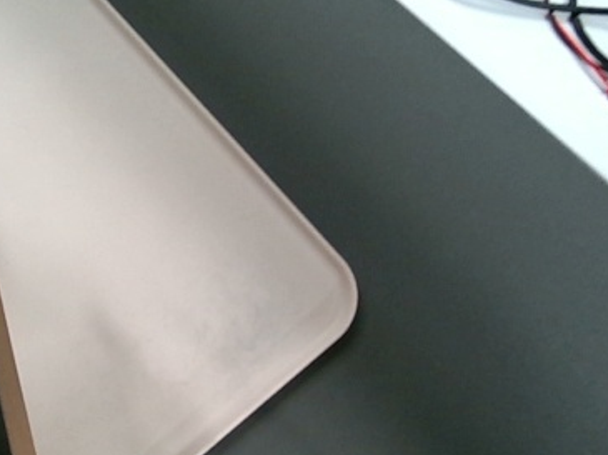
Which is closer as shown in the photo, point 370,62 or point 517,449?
point 517,449

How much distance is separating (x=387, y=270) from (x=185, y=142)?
159 mm

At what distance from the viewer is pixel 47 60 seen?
448mm

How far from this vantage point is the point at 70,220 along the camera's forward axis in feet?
1.373

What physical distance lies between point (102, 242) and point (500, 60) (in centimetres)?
30.0

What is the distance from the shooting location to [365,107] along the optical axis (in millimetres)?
448

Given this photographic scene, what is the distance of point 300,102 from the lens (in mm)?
447

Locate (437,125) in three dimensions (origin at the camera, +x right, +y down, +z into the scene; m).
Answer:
(0.087, -0.067, 0.446)

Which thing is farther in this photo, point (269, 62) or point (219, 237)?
point (269, 62)

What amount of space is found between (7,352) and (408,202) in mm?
281

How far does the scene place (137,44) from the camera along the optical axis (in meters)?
0.454

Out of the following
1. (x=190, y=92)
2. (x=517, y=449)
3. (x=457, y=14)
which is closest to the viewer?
(x=517, y=449)

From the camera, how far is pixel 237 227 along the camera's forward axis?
422 millimetres

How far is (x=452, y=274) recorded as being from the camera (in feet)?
1.378

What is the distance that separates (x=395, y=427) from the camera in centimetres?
39.3

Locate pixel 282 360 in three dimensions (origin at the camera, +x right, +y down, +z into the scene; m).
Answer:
(-0.014, 0.084, 0.401)

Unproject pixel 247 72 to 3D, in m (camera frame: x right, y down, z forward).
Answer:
(-0.040, -0.107, 0.452)

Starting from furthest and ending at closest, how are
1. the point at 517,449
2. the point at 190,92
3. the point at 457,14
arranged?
the point at 457,14, the point at 190,92, the point at 517,449

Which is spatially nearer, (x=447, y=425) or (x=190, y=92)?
(x=447, y=425)

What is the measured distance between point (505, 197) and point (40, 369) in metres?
0.320

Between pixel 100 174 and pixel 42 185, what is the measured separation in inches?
1.62

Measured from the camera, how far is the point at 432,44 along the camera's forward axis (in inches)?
18.21

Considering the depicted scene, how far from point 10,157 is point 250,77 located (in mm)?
175
